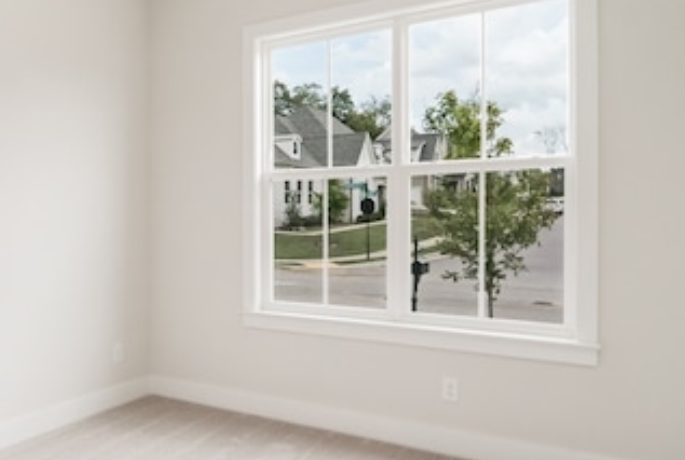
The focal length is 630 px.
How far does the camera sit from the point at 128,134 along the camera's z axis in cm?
396

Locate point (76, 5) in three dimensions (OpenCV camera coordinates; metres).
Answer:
(-1.61, -1.37, 3.52)

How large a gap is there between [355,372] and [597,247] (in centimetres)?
139

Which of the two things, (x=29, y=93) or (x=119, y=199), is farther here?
(x=119, y=199)

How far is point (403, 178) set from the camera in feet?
11.6

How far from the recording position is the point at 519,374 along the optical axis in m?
3.21

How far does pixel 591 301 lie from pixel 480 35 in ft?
4.59

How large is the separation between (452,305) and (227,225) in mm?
1446

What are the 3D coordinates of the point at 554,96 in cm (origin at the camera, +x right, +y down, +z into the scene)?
(99, -66, 321)

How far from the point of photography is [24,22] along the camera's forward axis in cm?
317

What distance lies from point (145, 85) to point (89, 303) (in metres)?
1.53

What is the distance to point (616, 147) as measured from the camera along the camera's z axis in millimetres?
3012

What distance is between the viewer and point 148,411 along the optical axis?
379 centimetres

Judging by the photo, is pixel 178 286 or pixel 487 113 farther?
pixel 178 286

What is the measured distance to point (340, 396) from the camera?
3.62 metres

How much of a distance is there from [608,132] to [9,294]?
306 cm

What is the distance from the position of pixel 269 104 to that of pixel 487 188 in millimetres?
1442

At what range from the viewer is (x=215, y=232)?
13.1 ft

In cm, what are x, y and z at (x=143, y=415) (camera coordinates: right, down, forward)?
(-121, 112, 371)

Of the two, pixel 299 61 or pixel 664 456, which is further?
pixel 299 61

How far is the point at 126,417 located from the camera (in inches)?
144
